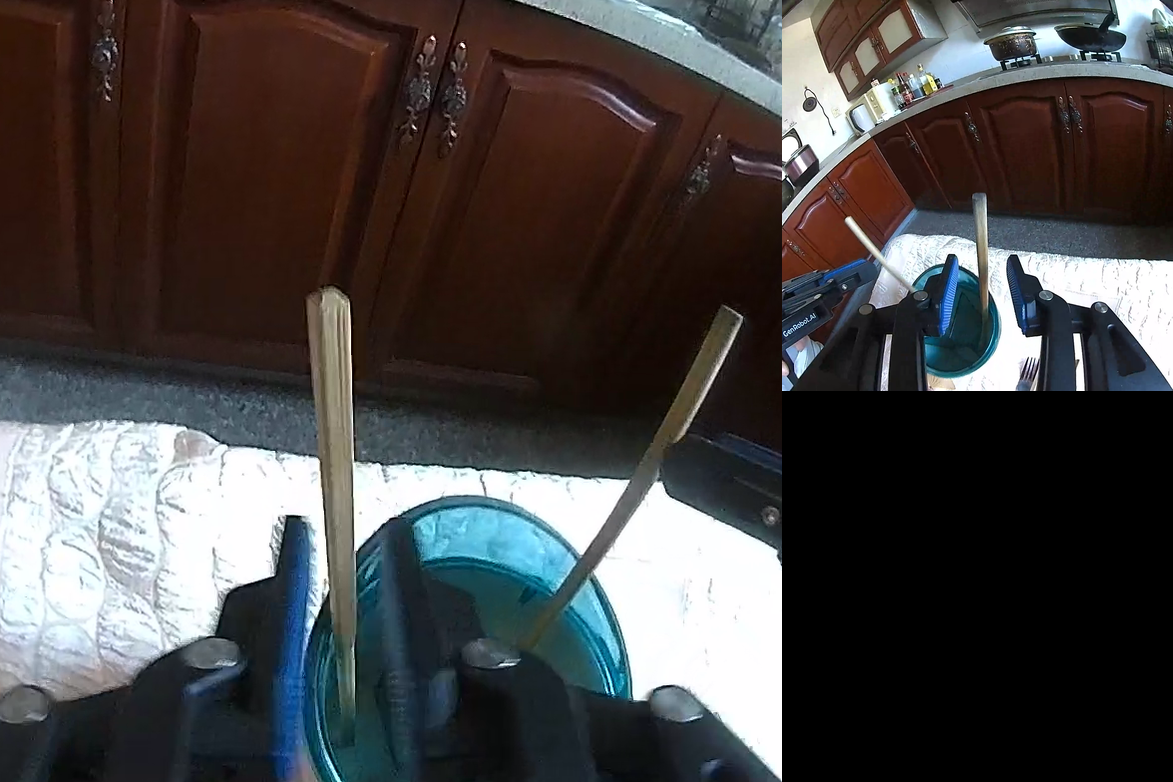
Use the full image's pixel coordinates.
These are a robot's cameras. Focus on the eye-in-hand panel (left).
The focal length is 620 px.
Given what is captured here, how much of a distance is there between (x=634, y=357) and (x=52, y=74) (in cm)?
106.6

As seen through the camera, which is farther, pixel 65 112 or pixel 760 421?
pixel 760 421

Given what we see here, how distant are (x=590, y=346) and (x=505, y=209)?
0.34 meters

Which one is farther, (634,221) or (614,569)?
(634,221)

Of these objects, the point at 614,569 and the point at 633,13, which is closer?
the point at 614,569

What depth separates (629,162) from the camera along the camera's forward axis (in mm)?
807

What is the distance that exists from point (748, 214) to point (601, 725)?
1044 millimetres

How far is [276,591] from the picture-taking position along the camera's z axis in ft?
0.32

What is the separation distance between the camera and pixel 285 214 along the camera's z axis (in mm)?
833

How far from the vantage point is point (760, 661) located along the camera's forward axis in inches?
13.41

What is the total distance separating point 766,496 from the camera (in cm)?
13.5

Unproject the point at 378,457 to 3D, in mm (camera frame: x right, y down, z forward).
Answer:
(-21, 116, 1070)

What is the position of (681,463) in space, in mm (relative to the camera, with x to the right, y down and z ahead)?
(83, 20, 160)

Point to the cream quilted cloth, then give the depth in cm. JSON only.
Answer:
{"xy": [31, 538], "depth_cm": 24.2}

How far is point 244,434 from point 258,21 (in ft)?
2.21

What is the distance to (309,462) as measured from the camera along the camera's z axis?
30.9 centimetres

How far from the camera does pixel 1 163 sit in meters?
0.70

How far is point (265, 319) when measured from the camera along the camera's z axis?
3.175 feet
